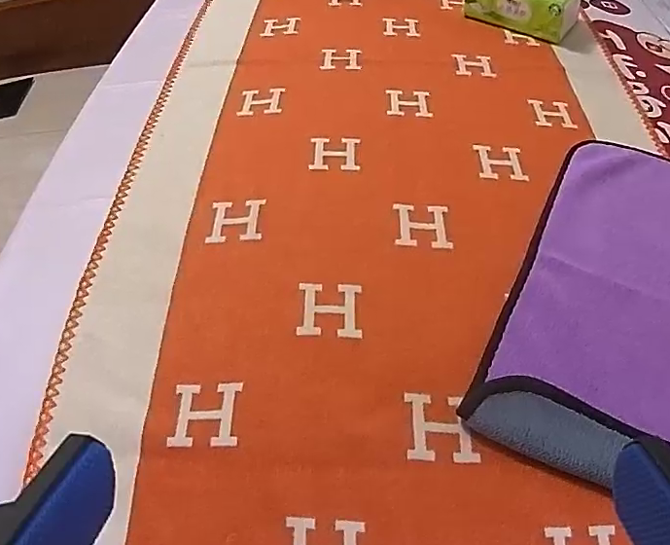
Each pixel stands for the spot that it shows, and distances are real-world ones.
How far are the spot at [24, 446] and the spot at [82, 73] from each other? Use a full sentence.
The spot at [82, 73] lies at a distance from the spot at [24, 446] of about 213.1 centimetres.

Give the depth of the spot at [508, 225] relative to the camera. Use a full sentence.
Along the camera's viewing axis, the spot at [508, 225] is 46.6 centimetres out.

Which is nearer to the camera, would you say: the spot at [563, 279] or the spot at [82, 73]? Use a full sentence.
Between the spot at [82, 73] and the spot at [563, 279], the nearer to the camera turns out to be the spot at [563, 279].

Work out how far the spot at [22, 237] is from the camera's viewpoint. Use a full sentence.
From where the picture was taken, the spot at [22, 237] is about 48.2 centimetres away.

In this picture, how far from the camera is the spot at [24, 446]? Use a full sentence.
The distance between the lens and the spot at [24, 446] is 35.2 centimetres.

